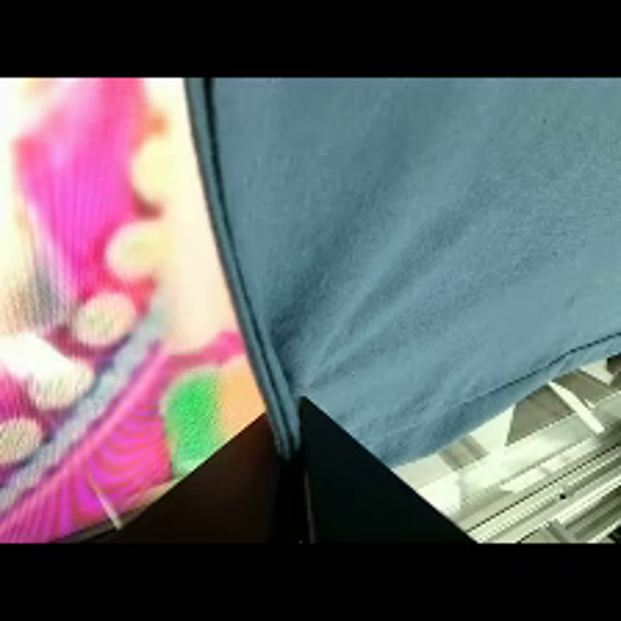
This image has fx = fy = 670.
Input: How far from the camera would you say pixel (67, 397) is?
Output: Somewhere near 15.8 centimeters.
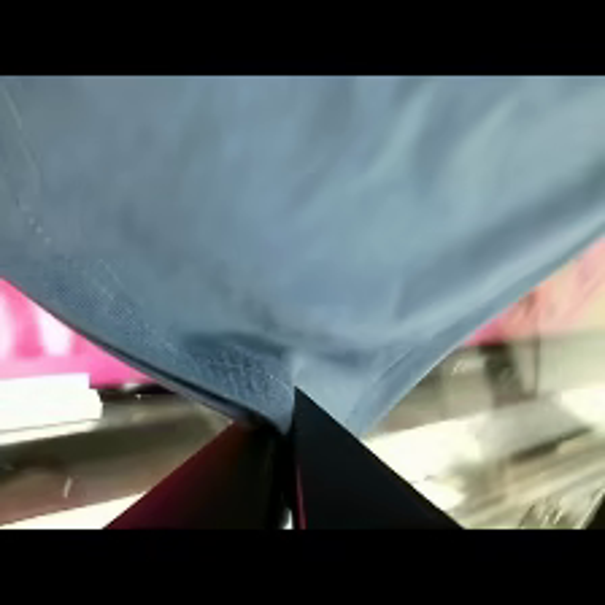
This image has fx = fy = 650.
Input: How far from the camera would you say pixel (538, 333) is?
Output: Somewhere near 37.1 centimeters.
